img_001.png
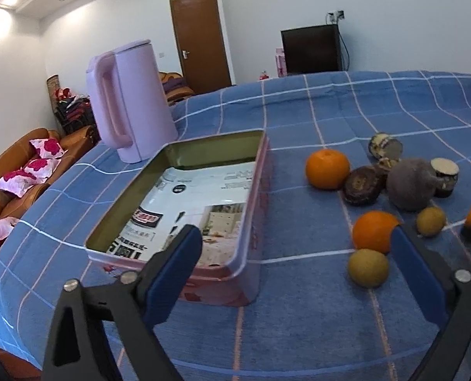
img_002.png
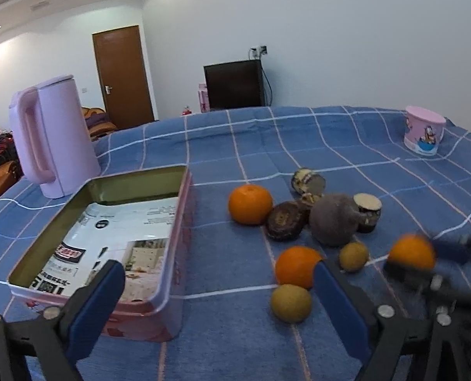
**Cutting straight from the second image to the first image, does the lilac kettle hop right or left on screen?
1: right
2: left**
1

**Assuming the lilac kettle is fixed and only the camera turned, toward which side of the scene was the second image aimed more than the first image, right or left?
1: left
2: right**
2

